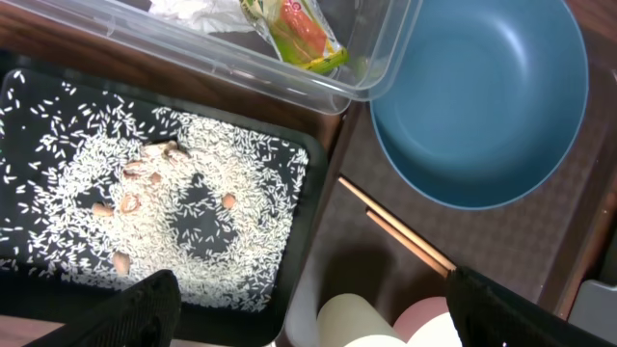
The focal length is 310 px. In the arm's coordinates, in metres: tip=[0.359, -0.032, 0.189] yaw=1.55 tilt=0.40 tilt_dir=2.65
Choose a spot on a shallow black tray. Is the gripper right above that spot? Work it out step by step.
Shallow black tray: at (37, 299)
Spot straight below the gripper: (268, 188)
Error right in the picture ≈ -0.189 m
Error up in the picture ≈ -0.088 m
Picture right, in the arm's axes = (cos(yaw), sin(yaw)) = (cos(1.55), sin(1.55)) = (0.021, 1.000)
Picture up, in the arm's axes = (-sin(yaw), cos(yaw)) = (-1.000, 0.021)
Move = error right × picture right + error up × picture up = -0.189 × (0.021, 1.000) + (-0.088) × (-1.000, 0.021) = (0.084, -0.191) m
Target = tip + move = (0.359, -0.032) + (0.084, -0.191) = (0.443, -0.223) m
Distance to move = √(0.084² + (-0.191)²) = 0.209 m
Lined up (within 0.02 m)? 0.209 ≥ 0.02, so no
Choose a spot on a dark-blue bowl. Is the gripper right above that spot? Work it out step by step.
Dark-blue bowl: at (478, 112)
Spot straight below the gripper: (268, 188)
Error right in the picture ≈ 0.207 m
Error up in the picture ≈ 0.075 m
Picture right, in the arm's axes = (cos(yaw), sin(yaw)) = (cos(1.55), sin(1.55)) = (0.021, 1.000)
Picture up, in the arm's axes = (-sin(yaw), cos(yaw)) = (-1.000, 0.021)
Move = error right × picture right + error up × picture up = 0.207 × (0.021, 1.000) + 0.075 × (-1.000, 0.021) = (-0.071, 0.209) m
Target = tip + move = (0.359, -0.032) + (-0.071, 0.209) = (0.288, 0.177) m
Distance to move = √((-0.071)² + 0.209²) = 0.221 m
Lined up (within 0.02 m)? 0.221 ≥ 0.02, so no
